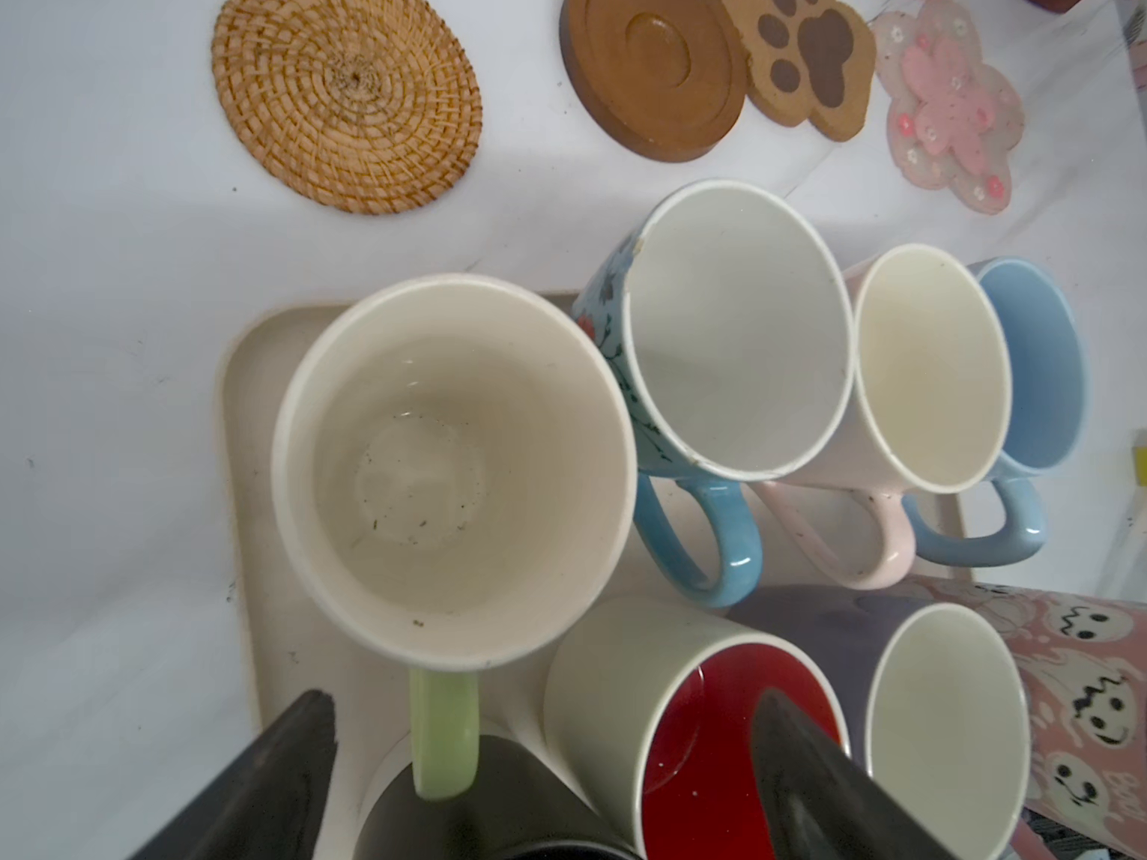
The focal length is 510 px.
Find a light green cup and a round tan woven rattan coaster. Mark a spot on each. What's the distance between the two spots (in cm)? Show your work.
Light green cup: pixel (453, 449), depth ~ 21.3 cm
Round tan woven rattan coaster: pixel (348, 89), depth ~ 21.3 cm
Gap across the image ~ 14.9 cm
Depth gap = 21.3 - 21.3 = 0.0 cm
Distance = sqrt(gap across the image**2 + depth gap**2) = sqrt(14.9**2 + 0.0**2) = 14.9 cm
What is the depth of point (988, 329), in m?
0.187
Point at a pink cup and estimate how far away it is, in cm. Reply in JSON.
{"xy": [1142, 679], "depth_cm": 17.9}
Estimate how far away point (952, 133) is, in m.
0.362
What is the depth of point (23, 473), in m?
0.167
